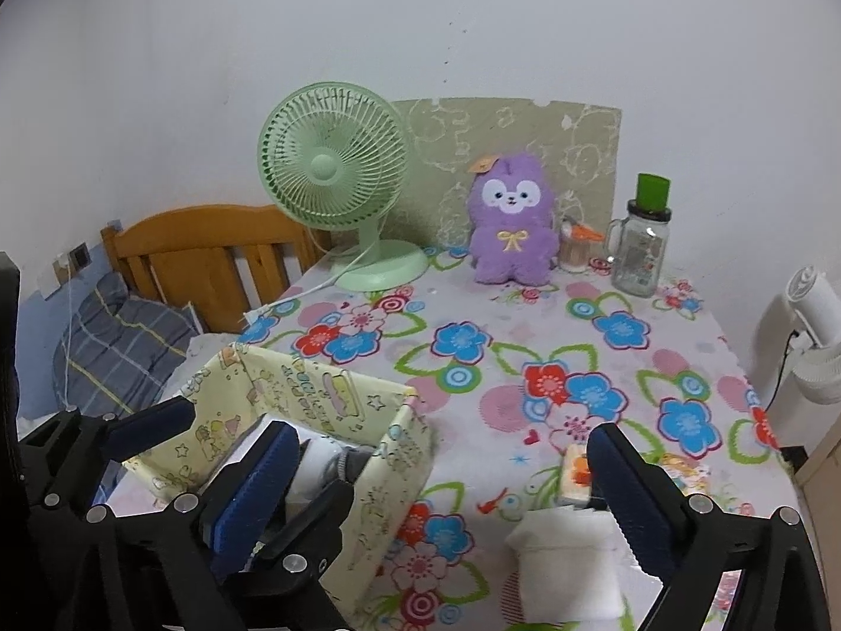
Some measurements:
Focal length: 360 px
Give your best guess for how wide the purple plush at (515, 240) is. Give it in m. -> 0.126 meters
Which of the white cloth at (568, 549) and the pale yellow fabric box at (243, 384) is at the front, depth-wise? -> the white cloth
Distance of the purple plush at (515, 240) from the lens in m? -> 0.529 meters
